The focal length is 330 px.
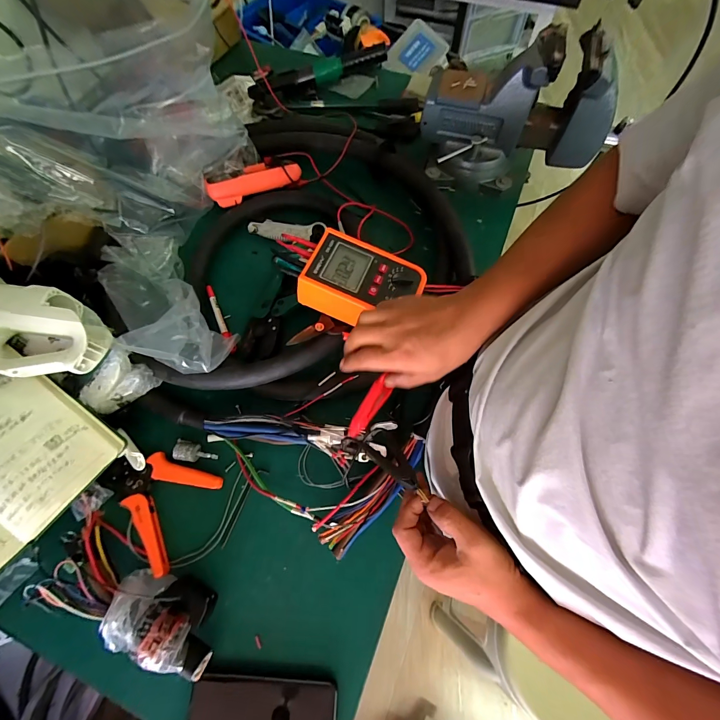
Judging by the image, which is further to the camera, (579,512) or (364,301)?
(364,301)

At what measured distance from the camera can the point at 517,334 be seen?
295mm

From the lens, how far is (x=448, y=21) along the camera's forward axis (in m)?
1.881

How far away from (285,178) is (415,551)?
2.028 feet

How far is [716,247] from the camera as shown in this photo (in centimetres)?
15.2

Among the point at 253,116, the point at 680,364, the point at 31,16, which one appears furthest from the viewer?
the point at 253,116

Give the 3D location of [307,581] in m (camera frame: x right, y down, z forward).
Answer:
(-0.067, 0.285, 0.429)

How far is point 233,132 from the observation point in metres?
0.594

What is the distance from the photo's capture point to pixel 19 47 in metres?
0.380

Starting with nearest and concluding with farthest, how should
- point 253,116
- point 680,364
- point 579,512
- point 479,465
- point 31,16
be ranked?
point 680,364 → point 579,512 → point 479,465 → point 31,16 → point 253,116

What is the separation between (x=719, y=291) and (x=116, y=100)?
57.1 centimetres

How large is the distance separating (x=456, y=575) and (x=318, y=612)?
0.767ft

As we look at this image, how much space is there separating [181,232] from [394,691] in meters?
1.366

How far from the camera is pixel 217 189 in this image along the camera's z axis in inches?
22.75

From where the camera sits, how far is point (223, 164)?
0.628m

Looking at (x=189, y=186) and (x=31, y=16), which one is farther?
(x=189, y=186)

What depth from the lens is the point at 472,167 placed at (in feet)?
2.038

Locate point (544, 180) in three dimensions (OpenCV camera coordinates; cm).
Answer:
(94.4, -91.9, 171.3)

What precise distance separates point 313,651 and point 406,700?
937mm

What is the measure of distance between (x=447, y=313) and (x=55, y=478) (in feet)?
1.617

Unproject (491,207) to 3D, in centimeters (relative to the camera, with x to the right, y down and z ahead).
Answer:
(24.8, -28.8, 63.0)

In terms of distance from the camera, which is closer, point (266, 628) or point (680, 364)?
point (680, 364)

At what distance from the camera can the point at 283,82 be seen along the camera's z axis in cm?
70.7
